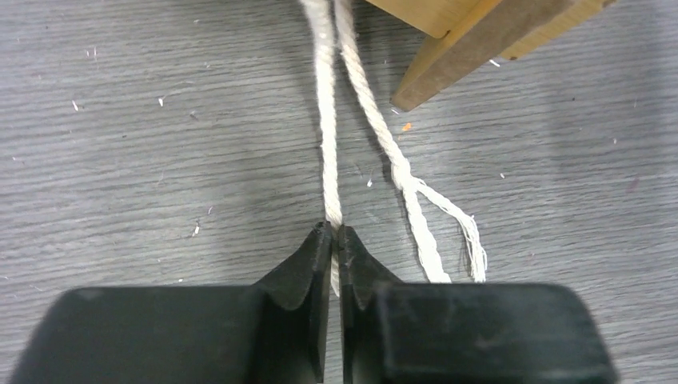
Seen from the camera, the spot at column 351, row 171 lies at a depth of 0.151 metres.
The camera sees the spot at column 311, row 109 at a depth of 0.149 metres.
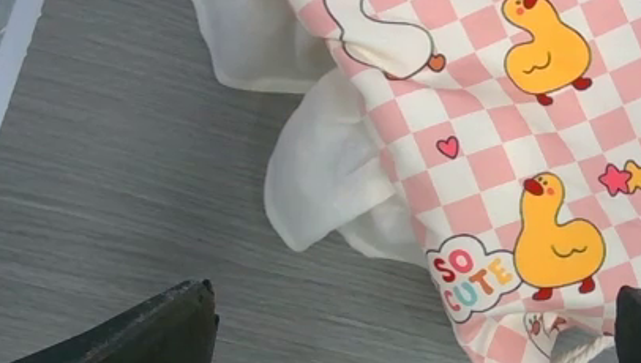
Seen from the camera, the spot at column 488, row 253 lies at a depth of 0.267 metres.
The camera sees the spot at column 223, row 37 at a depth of 0.370 metres.
